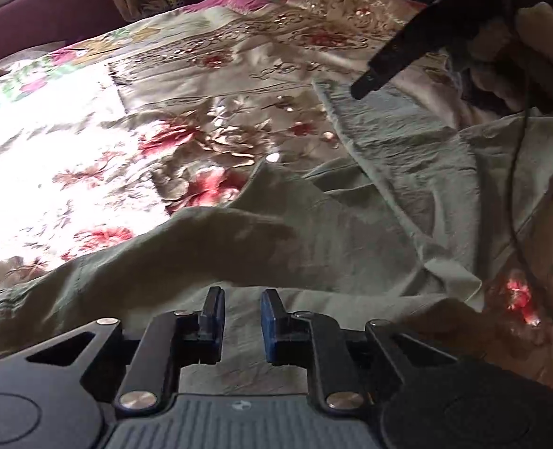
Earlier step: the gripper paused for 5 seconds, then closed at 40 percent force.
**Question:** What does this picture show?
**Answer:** A grey-green garment lies spread on a floral bed cover, with a black gripper in the foreground and another dark robotic arm at the upper right.

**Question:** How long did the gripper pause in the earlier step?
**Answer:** The gripper paused for 5 seconds.

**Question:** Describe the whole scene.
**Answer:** A crumpled grey-green garment is spread across a pale cloth printed with red flowers. Black gripper fingers reach in from the bottom edge, and a second dark robotic arm comes in from the upper right. Bright light falls on the left side of the cloth.

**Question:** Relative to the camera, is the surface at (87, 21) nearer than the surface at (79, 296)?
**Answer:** no

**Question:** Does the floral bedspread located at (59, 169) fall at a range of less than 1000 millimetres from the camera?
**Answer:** yes

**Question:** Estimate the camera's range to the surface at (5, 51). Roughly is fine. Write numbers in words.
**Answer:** one thousand three hundred seventy-two millimetres

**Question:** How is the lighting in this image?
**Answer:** Bright on the left, shadowed elsewhere.

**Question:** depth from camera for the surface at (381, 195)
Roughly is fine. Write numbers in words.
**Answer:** three hundred twenty-nine millimetres

